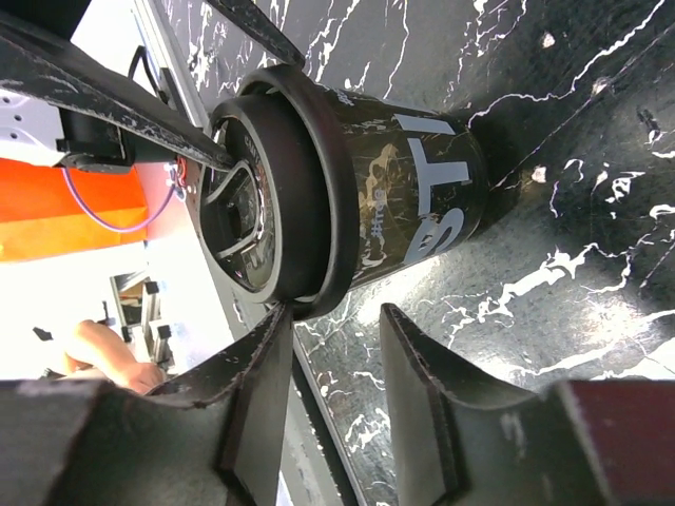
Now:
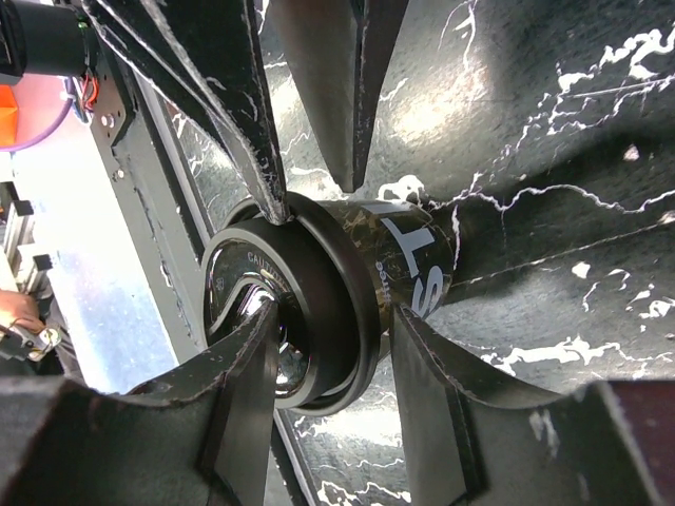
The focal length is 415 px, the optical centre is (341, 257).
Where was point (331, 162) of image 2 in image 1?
moved
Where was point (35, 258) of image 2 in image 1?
[158, 329]
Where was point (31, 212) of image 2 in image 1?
[157, 290]
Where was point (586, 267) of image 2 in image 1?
[543, 170]
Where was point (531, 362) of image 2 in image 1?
[523, 294]
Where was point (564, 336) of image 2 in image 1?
[545, 254]
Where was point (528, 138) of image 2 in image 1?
[464, 68]
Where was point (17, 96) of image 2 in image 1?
[146, 196]
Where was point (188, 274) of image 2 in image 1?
[253, 307]
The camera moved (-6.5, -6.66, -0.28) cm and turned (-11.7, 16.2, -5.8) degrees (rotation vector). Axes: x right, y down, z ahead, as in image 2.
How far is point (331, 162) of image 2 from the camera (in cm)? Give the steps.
Same point in image 1: it moved, so can't triangulate
Depth by eye ≈ 14.6 cm
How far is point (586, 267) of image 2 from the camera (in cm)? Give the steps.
Same point in image 1: (543, 170)
Lens distortion: small
Without the rotation = (543, 170) rotated by (11.7, -16.2, 5.8) degrees = (431, 104)
Shift in y = 104 − 267 = -163 px
Pixels from centre = 104 − 257 = -153 px
Depth = (focal length × move down − pixels from centre × move ahead) ÷ shift = (415 × (-6.66) − (-153) × (-0.28)) ÷ (-163) = (-2763.9 − 42.84) ÷ (-163) = -2806.74 ÷ (-163) = 17.2 cm
